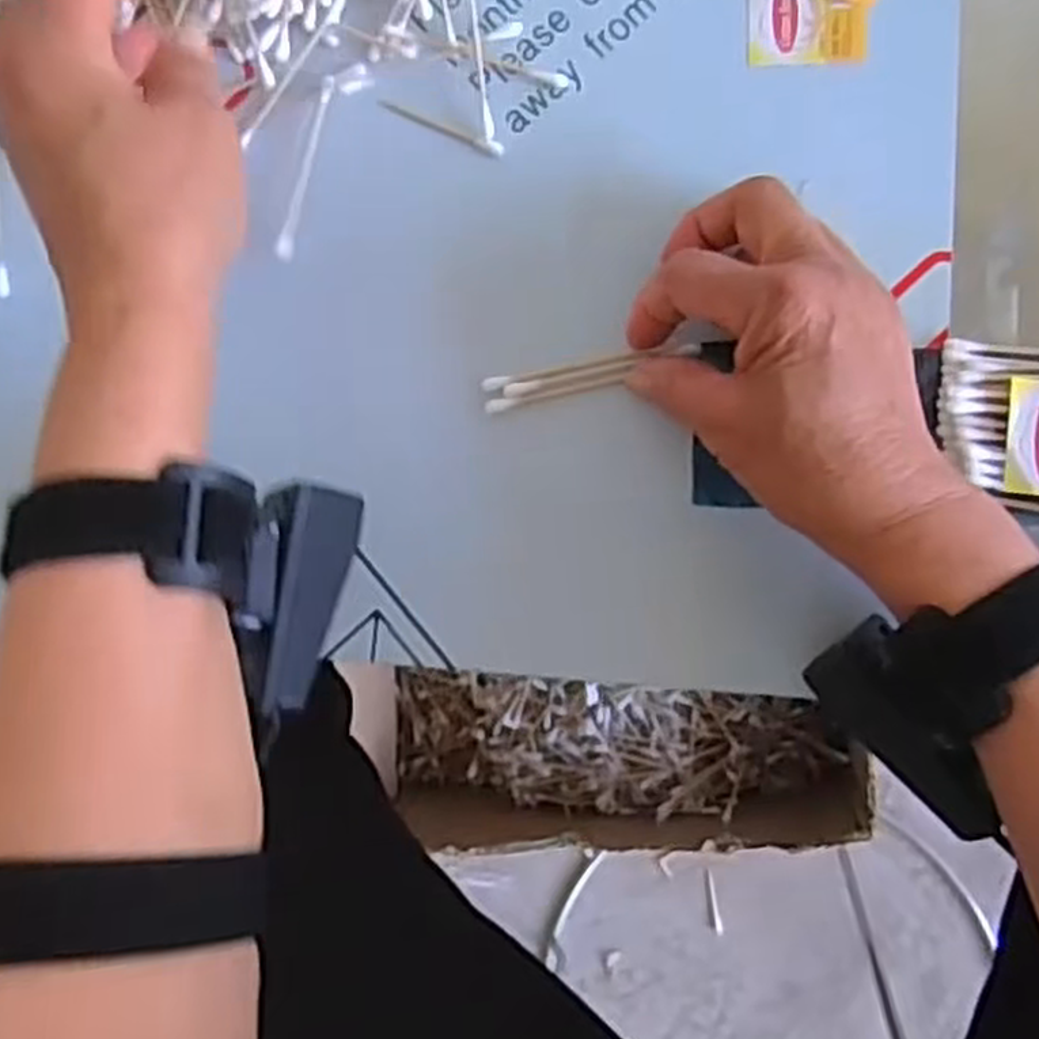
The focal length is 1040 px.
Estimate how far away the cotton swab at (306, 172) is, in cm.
39.2
